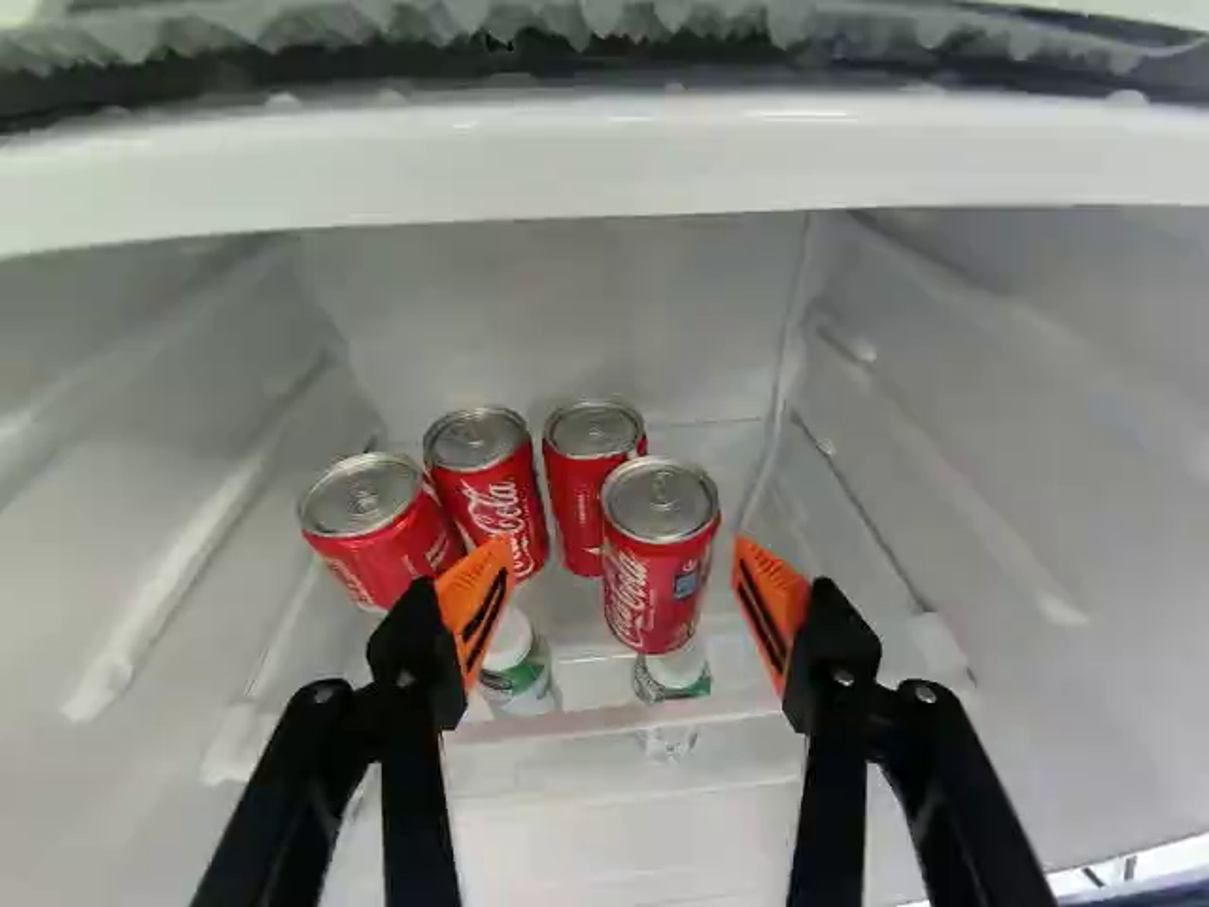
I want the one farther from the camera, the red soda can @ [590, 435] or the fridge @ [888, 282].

The fridge.

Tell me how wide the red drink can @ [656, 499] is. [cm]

Around 4.8 centimeters.

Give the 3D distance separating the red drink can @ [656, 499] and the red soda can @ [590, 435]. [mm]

Around 57 millimeters.

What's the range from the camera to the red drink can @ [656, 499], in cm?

Around 20.5 centimeters.

